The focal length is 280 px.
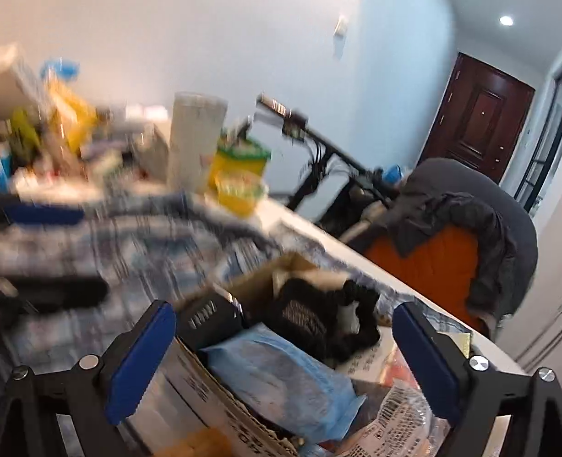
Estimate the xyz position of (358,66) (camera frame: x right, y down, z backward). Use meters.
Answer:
(0.436, -0.906, -1.346)

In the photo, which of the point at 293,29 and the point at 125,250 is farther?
the point at 293,29

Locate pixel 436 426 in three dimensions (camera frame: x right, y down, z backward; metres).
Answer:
(0.078, 0.100, -0.099)

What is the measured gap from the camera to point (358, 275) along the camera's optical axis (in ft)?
1.362

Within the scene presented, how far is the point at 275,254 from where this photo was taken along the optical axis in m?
0.360

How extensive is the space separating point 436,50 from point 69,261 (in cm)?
315.6

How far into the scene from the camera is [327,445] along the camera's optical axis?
0.117 meters

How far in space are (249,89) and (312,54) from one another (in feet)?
1.210

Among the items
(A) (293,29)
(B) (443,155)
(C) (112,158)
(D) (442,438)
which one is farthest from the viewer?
(B) (443,155)

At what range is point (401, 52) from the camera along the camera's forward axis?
63.78 inches

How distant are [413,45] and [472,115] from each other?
1.969 metres

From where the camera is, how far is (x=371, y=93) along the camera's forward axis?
1.618 metres

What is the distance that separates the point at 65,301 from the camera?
88mm

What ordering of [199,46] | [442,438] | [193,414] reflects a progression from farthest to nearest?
[199,46] → [193,414] → [442,438]

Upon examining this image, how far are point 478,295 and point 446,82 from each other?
3655 millimetres

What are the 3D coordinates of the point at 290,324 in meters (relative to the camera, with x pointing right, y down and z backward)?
(0.006, 0.062, -0.176)

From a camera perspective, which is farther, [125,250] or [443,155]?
[443,155]

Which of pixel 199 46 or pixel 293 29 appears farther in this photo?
pixel 293 29

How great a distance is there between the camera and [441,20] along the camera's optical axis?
1.827 meters

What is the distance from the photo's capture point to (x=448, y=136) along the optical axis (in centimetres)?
322.7

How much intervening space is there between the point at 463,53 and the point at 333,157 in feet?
12.119

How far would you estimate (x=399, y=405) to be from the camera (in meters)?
0.110

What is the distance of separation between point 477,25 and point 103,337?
156.66 inches
